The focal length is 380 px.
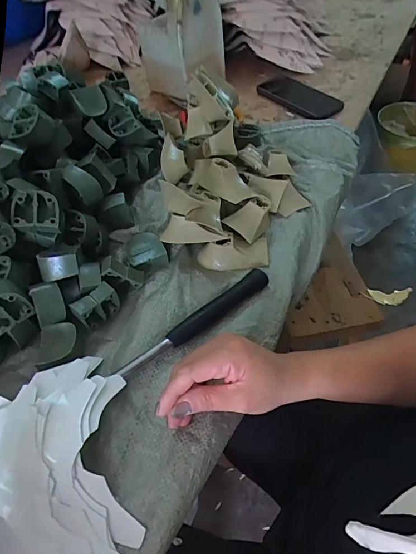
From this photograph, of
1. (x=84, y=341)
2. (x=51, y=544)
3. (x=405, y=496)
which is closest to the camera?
(x=405, y=496)

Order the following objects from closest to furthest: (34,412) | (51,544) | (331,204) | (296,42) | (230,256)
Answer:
(51,544)
(34,412)
(230,256)
(331,204)
(296,42)

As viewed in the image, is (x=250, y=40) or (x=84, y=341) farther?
(x=250, y=40)

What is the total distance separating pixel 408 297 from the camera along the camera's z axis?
1.26 metres

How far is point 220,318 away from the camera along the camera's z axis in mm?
408

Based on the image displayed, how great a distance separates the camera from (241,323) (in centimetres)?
40.7

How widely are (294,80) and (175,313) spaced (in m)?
0.60

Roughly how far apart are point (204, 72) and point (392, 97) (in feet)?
5.64

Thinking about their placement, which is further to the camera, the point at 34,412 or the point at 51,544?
the point at 34,412

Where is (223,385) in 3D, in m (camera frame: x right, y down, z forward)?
(0.013, 0.092, 0.318)

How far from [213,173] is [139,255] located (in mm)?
140

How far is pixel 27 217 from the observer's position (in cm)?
40.3

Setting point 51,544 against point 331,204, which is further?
point 331,204

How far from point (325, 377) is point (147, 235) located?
0.861ft

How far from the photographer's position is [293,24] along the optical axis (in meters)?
0.80

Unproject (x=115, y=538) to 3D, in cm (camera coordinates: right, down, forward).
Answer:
(-7.0, 20.0, 28.7)

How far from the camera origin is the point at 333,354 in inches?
14.19

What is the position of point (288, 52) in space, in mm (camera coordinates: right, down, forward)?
(167, -465, 795)

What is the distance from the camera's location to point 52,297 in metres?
0.39

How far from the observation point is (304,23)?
2.769ft

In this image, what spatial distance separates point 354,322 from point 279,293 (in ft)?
1.14

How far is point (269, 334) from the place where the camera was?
1.348 feet

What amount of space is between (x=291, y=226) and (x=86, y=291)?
10.56 inches
